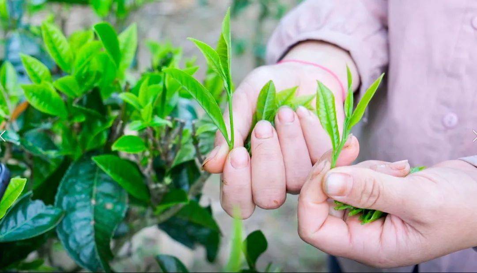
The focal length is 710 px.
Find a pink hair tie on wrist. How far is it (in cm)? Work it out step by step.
Pixel: (322, 67)
Edges: (281, 59), (346, 91)
Size in pixels = √((346 − 281)² + (91 − 59)²) = 72 px
True size ≈ 6.3 cm
Depth = focal length × true size / size in pixels = 710 × 6.3 / 72 = 62.1 cm
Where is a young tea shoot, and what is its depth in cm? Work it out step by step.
Pixel: (219, 68)
Edges: (227, 11), (231, 149)
Size in pixels = √((231 − 227)² + (149 − 11)²) = 138 px
True size ≈ 8.9 cm
Depth = focal length × true size / size in pixels = 710 × 8.9 / 138 = 45.8 cm
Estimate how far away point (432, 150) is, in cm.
62.2
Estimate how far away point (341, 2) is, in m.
0.677
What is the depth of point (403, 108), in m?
0.633
